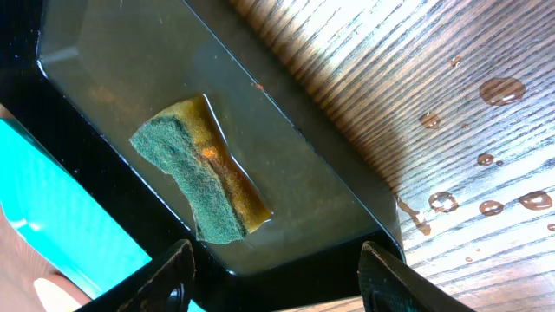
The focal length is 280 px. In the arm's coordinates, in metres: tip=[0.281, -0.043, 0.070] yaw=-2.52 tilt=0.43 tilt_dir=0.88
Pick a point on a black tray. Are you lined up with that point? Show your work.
Black tray: at (338, 160)
Going straight down, the gripper lands at: (332, 152)
Error right in the picture ≈ 0.007 m
Error up in the picture ≈ 0.012 m (as if seen from straight overhead; perspective puts the point's pixel below the landing spot)
Picture right, in the arm's axes = (cos(yaw), sin(yaw)) = (cos(-2.52), sin(-2.52)) = (-0.813, -0.582)
Picture up, in the arm's axes = (-sin(yaw), cos(yaw)) = (0.582, -0.813)
Move = error right * picture right + error up * picture up = 0.007 * (-0.813, -0.582) + 0.012 * (0.582, -0.813) = (0.001, -0.014) m
Target = tip + move = (0.281, -0.043) + (0.001, -0.014) = (0.282, -0.057) m
Length of the move = sqrt(0.001^2 + (-0.014)^2) = 0.014 m
Lined up (within 0.02 m)? 0.014 < 0.02, so yes
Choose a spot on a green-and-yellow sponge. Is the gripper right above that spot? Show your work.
Green-and-yellow sponge: at (204, 165)
Going straight down, the gripper lands at: (332, 152)
Error right in the picture ≈ -0.070 m
Error up in the picture ≈ -0.012 m
Picture right, in the arm's axes = (cos(yaw), sin(yaw)) = (cos(-2.52), sin(-2.52)) = (-0.813, -0.582)
Picture up, in the arm's axes = (-sin(yaw), cos(yaw)) = (0.582, -0.813)
Move = error right * picture right + error up * picture up = -0.070 * (-0.813, -0.582) + (-0.012) * (0.582, -0.813) = (0.050, 0.050) m
Target = tip + move = (0.281, -0.043) + (0.050, 0.050) = (0.331, 0.007) m
Length of the move = sqrt(0.050^2 + 0.050^2) = 0.071 m
Lined up (within 0.02 m)? 0.071 >= 0.02, so no
